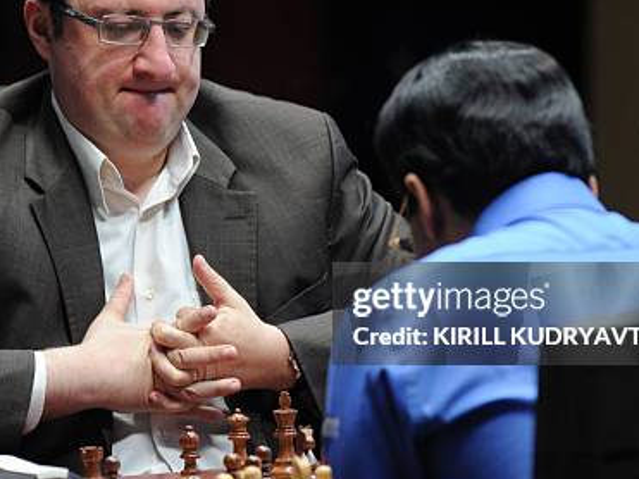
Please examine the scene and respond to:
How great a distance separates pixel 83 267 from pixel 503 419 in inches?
109

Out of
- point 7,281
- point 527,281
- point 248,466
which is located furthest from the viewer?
point 7,281

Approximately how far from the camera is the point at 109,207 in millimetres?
6584

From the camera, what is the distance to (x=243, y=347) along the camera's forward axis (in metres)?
6.02

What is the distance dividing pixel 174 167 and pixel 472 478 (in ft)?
10.1

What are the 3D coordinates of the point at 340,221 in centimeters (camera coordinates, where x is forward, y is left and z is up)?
(695, -4, 3)

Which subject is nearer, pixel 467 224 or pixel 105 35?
pixel 467 224

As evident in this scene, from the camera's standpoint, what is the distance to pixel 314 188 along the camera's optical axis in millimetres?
6856

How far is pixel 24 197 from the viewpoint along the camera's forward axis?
21.2 feet

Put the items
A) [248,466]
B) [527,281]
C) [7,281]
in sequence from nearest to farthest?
[527,281], [248,466], [7,281]

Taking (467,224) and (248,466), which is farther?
(248,466)

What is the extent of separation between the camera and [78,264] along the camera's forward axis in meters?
6.38

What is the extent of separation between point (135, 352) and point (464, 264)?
87.3 inches

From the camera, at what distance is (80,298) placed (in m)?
6.34

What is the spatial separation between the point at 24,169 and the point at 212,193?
35 cm

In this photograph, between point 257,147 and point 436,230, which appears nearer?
point 436,230

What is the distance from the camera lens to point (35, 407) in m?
5.83

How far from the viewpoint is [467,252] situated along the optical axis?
377 cm

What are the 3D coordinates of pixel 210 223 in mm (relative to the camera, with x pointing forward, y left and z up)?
(6650, 185, 28)

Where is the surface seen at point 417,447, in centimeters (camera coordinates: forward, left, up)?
(368, -9, -20)

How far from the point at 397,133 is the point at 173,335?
1.75 m

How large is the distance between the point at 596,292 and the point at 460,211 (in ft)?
1.39

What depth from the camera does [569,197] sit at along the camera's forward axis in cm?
400
